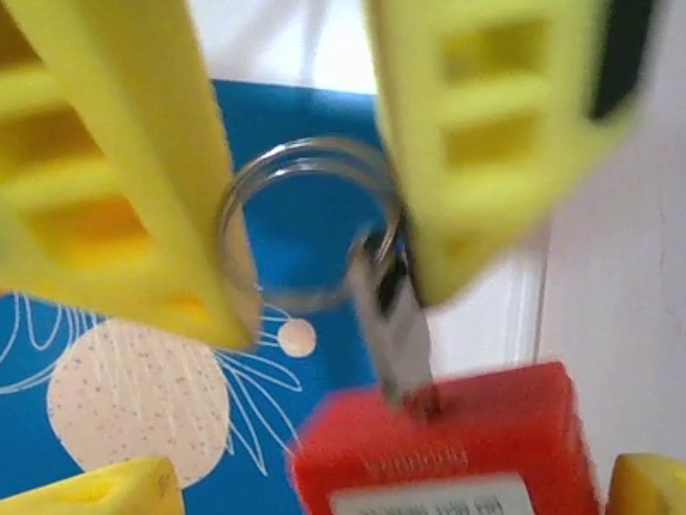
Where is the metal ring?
Between the yellow gripper fingers
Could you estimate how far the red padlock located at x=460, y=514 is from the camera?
Close to 86 millimetres.
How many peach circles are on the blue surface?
Two
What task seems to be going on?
Handling a key in a red lock
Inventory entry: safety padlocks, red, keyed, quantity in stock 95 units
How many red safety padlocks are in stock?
There are 95 units in stock.
